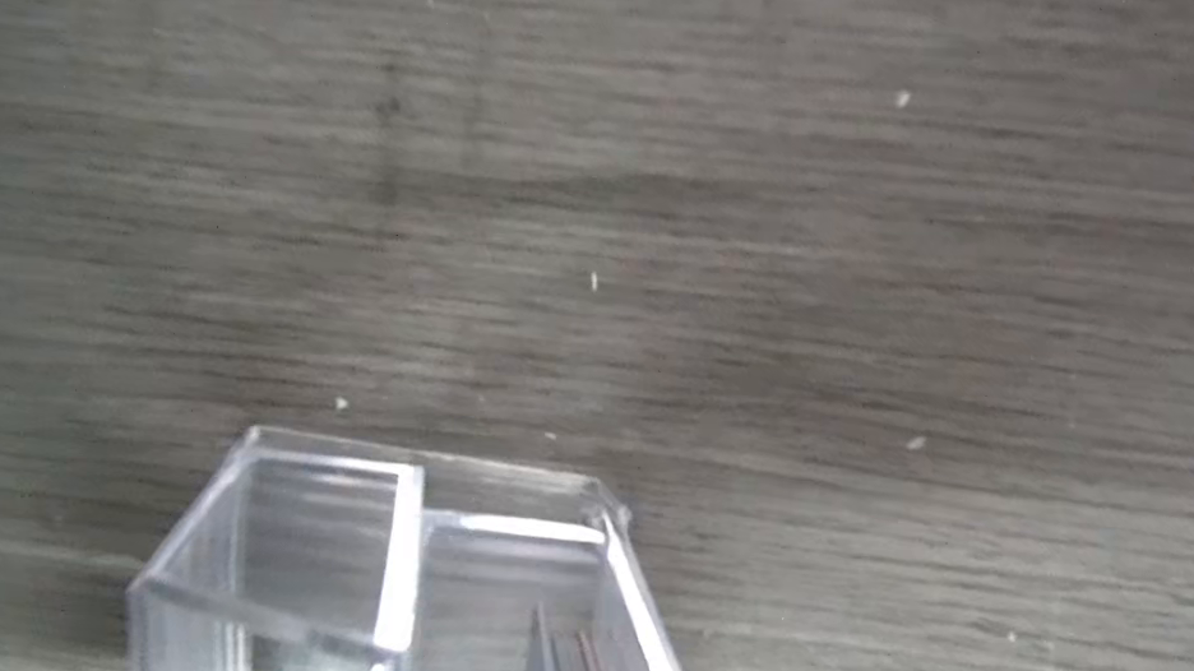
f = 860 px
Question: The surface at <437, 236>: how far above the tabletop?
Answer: It's 0 cm up.

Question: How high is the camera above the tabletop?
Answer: The camera is at 13 cm.

